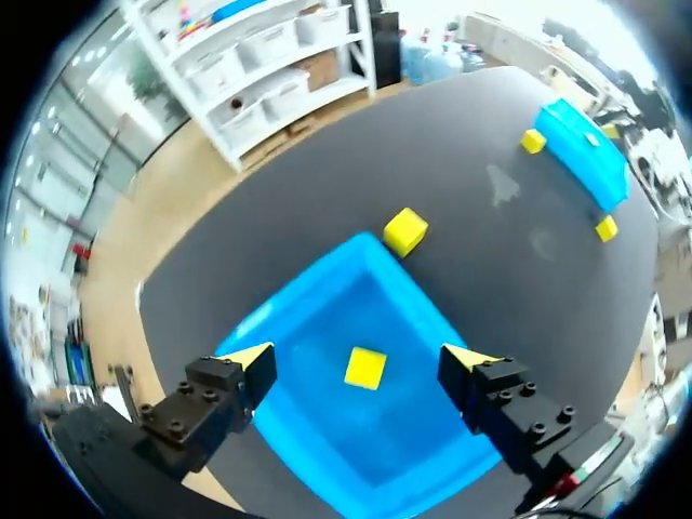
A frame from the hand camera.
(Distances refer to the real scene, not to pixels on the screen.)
Between pixel (430, 118) and pixel (337, 290), what's the distance?

Roughly 12 inches.

What's the z-distance of pixel (168, 211) from the camera?

Roughly 52 inches.

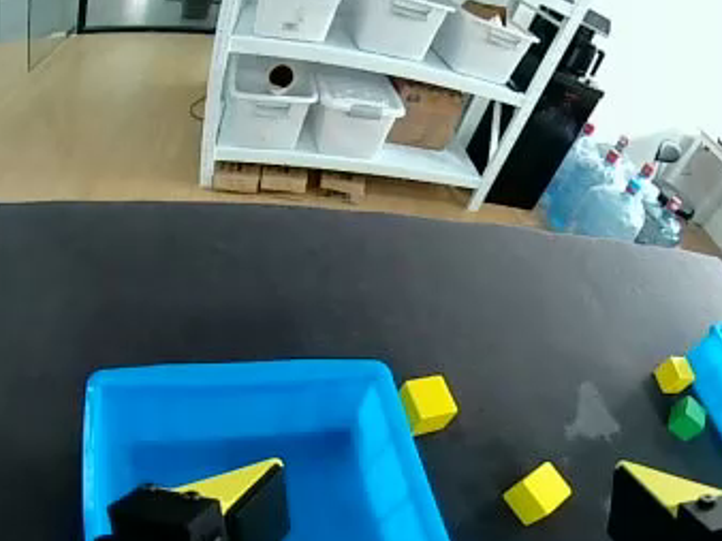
Between pixel (321, 274) and pixel (394, 336), what's the distance?

Roughly 3 inches.

What's the z-distance of pixel (419, 477) from the camera?

Roughly 8 inches.

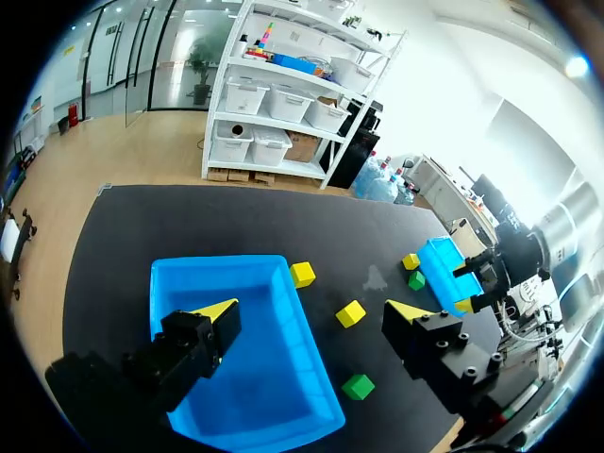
Between pixel (409, 161) and pixel (167, 96), what's the distance?

Roughly 148 inches.

What's the z-distance of pixel (167, 96) from the camera?

Roughly 71 inches.

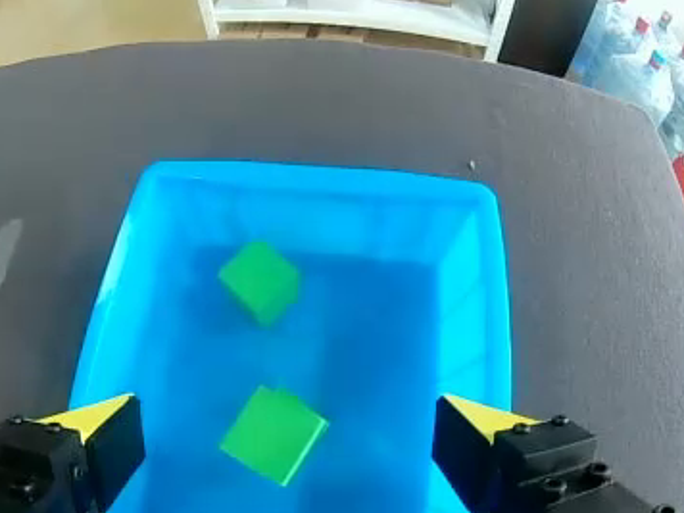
Between pixel (542, 346) and pixel (469, 95), what's the distance?

Roughly 8 inches.

What's the z-distance of pixel (60, 173) from the camera?

Roughly 11 inches.

